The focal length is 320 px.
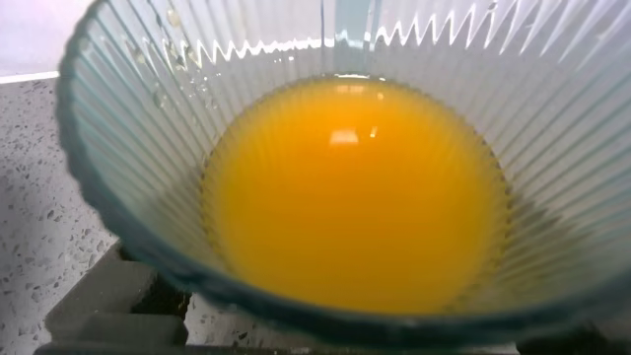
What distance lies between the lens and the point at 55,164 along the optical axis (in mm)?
168

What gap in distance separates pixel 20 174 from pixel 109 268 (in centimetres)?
14.4

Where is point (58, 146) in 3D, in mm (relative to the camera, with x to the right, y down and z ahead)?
(-141, -19, 175)

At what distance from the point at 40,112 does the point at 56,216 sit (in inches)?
3.13

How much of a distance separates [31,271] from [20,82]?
0.459 feet

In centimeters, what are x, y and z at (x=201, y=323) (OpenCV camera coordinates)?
(-4.4, 5.6, 12.5)

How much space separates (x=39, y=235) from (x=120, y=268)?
11.1 centimetres

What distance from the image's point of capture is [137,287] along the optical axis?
0.069m

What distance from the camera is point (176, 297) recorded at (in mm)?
79

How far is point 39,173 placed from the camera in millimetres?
166

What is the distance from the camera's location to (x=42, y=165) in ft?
0.552

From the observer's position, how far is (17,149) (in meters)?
0.174

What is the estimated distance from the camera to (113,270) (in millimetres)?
72

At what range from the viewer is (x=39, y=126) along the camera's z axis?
18.3cm

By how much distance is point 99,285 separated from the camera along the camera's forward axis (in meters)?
0.068

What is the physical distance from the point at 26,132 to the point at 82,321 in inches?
6.95

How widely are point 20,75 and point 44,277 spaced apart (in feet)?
0.491

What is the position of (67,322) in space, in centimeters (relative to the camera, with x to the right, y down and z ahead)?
(-4.8, 2.8, 6.2)
